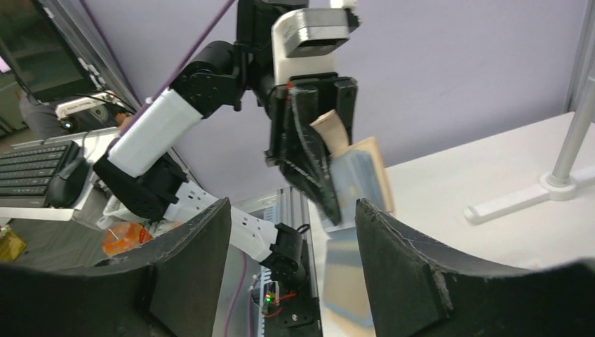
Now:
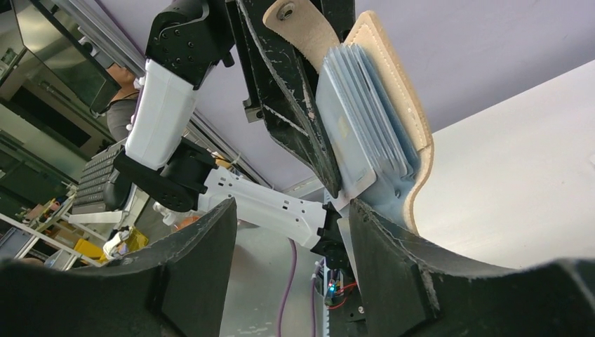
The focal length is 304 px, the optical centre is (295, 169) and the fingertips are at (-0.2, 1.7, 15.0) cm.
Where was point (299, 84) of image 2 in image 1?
[320, 157]
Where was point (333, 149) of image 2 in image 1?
[338, 199]
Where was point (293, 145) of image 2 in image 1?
[303, 188]
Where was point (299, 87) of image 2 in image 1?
[321, 158]
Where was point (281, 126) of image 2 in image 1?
[292, 173]
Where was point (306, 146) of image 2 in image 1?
[313, 190]
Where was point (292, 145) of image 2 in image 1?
[303, 188]
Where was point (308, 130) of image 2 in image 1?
[322, 184]
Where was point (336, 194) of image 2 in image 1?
[336, 224]
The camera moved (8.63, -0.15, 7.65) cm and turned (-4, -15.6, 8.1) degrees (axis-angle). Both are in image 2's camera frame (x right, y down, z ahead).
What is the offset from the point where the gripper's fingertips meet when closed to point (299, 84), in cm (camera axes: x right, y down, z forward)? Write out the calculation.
Match in image 1: (320, 157)
Lens distortion: small
Corrected for the turn = (320, 157) rotated by (4, 15.6, -8.1) degrees = (404, 124)
Disparity in x = 404 - 299 = 105 px
Pixels from centre = 404 - 295 = 109 px
Depth = (focal length * move right - pixels from centre * move ahead) / disparity = (304 * 8.63 - 109 * 7.65) / 105 = (2623.52 - 833.85) / 105 = 1789.67 / 105 = 17.0 cm
Right of the camera = (x - centre x) * depth / focal length = (299 - 295) * 17.0 / 304 = 0.2 cm
Down from the camera = (y - centre y) * depth / focal length = (84 - 169) * 17.0 / 304 = -4.8 cm
From the fingertips = (right, down, depth) - fingertips = (0.2, -4.8, 17.0) - (-0.2, 1.7, 15.0) = (0.4, -6.5, 2.0) cm
If I closed now, would that point be between the fingertips? no
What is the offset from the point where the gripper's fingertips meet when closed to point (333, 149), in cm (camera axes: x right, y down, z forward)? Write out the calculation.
Match in image 1: (338, 199)
Lens distortion: small
Corrected for the turn = (338, 199) rotated by (4, 15.6, -8.1) degrees = (430, 166)
Disparity in x = 430 - 333 = 97 px
Pixels from centre = 430 - 295 = 135 px
Depth = (focal length * move right - pixels from centre * move ahead) / disparity = (304 * 8.63 - 135 * 7.65) / 97 = (2623.52 - 1032.75) / 97 = 1590.77 / 97 = 16.4 cm
Right of the camera = (x - centre x) * depth / focal length = (333 - 295) * 16.4 / 304 = 2.0 cm
Down from the camera = (y - centre y) * depth / focal length = (149 - 169) * 16.4 / 304 = -1.1 cm
From the fingertips = (right, down, depth) - fingertips = (2.0, -1.1, 16.4) - (-0.2, 1.7, 15.0) = (2.2, -2.8, 1.4) cm
If I closed now, would that point be between the fingertips? no
